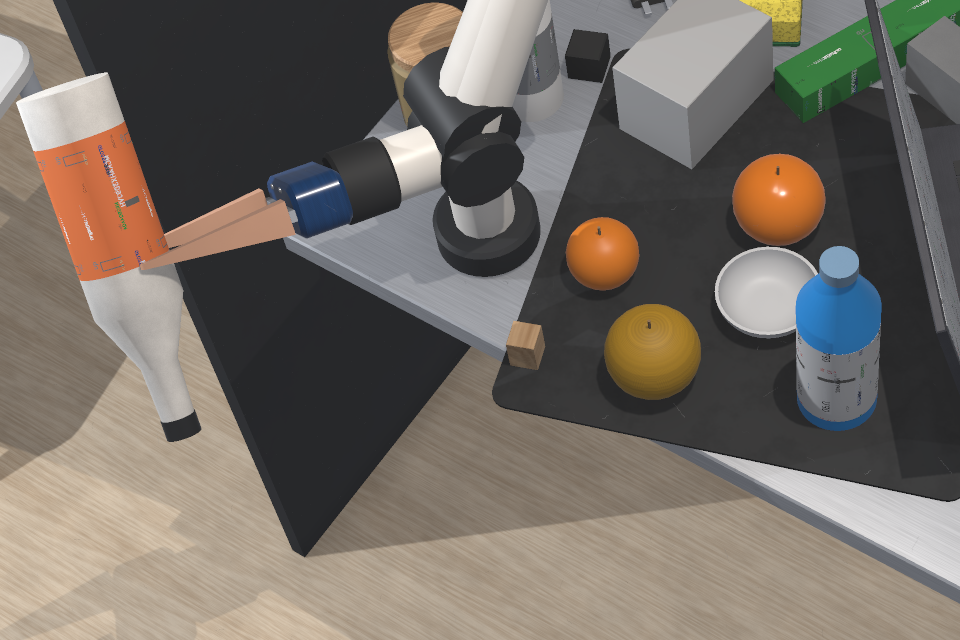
The surface at (397, 67) appears at a camera distance of 1.95 metres.
Measured from the camera, the bowl at (762, 290) is 1.87 metres away.
Seen from the camera, the bottle at (837, 343) lies at a depth of 1.68 metres.
The estimated depth of the surface at (48, 134) from the camera is 1.68 metres.
Of the surface at (189, 361) and the block at (525, 345), the one farther from the camera is the surface at (189, 361).
As far as I can tell, the surface at (522, 115) is 2.01 metres from the camera.
